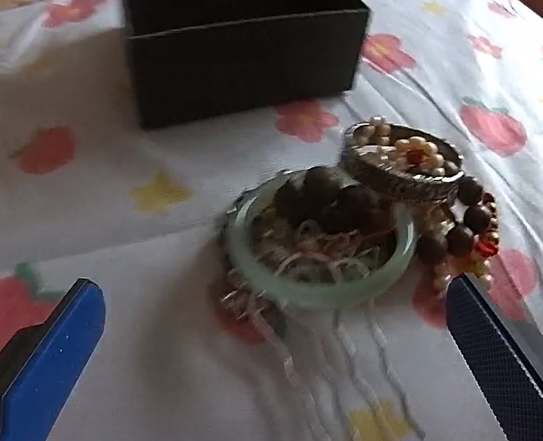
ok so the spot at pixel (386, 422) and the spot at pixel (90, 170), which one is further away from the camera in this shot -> The spot at pixel (90, 170).
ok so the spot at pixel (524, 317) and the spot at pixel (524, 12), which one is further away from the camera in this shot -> The spot at pixel (524, 12).
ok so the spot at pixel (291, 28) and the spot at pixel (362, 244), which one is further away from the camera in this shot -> The spot at pixel (291, 28).
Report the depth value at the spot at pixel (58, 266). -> Approximately 16.5 centimeters.
